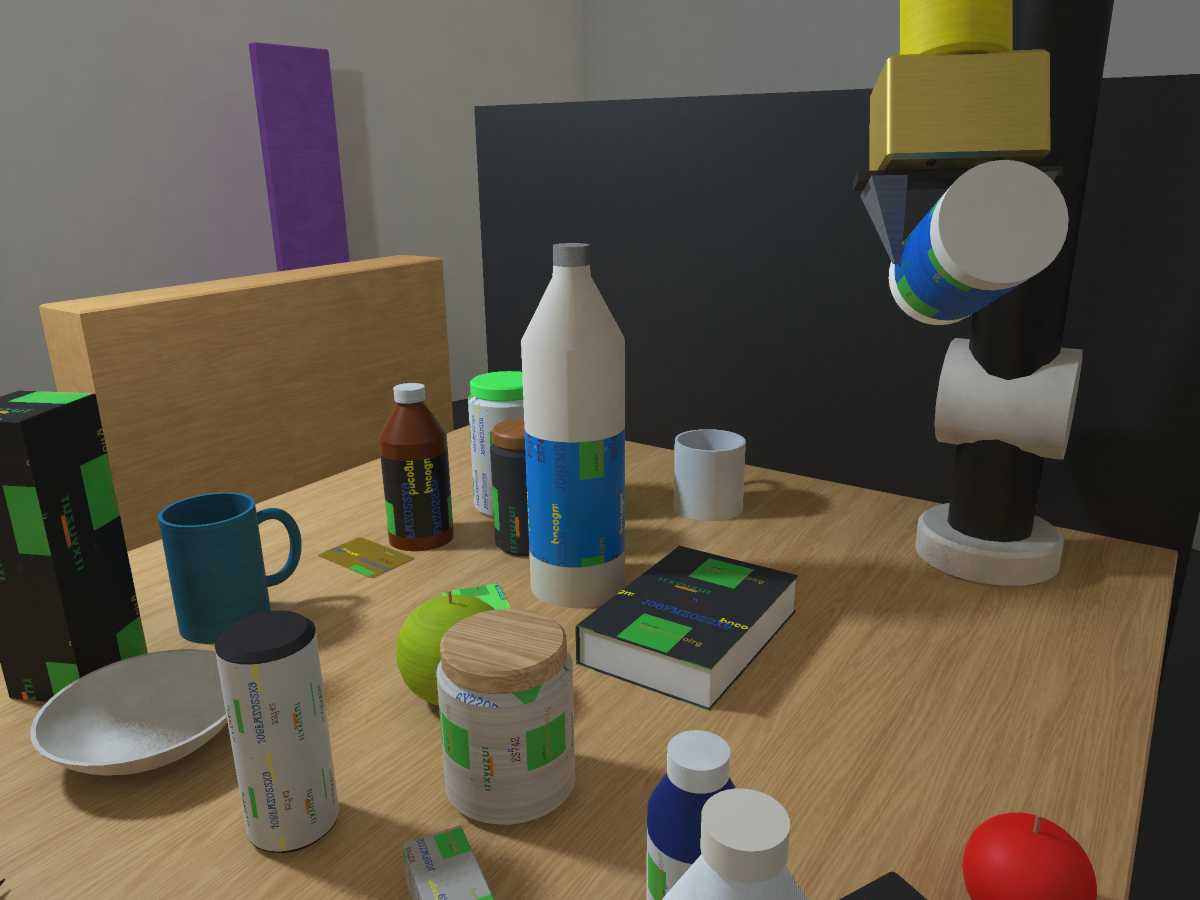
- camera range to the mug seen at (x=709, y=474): 0.95 metres
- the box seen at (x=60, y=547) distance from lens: 0.62 metres
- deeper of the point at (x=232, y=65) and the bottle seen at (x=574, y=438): the point at (x=232, y=65)
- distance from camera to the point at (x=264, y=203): 3.59 metres
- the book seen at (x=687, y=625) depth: 0.69 metres
